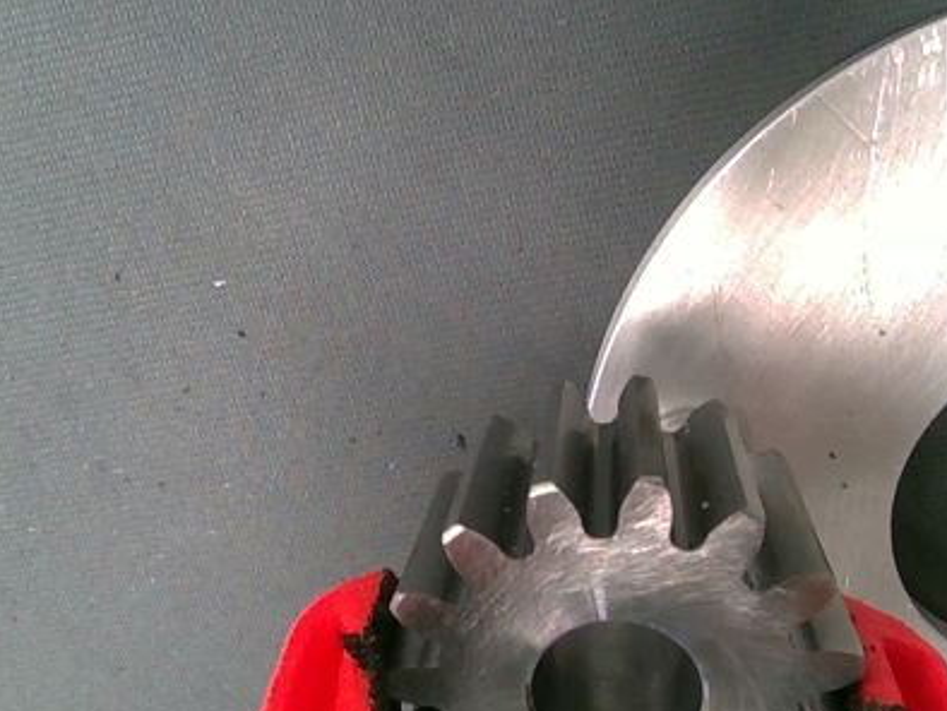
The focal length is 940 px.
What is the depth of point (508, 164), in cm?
12.1
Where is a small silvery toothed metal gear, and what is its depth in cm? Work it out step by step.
Position in the image: (628, 642)
Endpoints: (438, 709), (820, 551)
Span in the image = √((820 − 438)² + (709 − 551)²) = 413 px
True span ≈ 3.5 cm
Distance from the camera = focal length × true span ÷ span in the image = 940 × 3.5 ÷ 413 = 8.0 cm
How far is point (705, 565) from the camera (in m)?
0.076
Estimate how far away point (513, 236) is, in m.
0.124
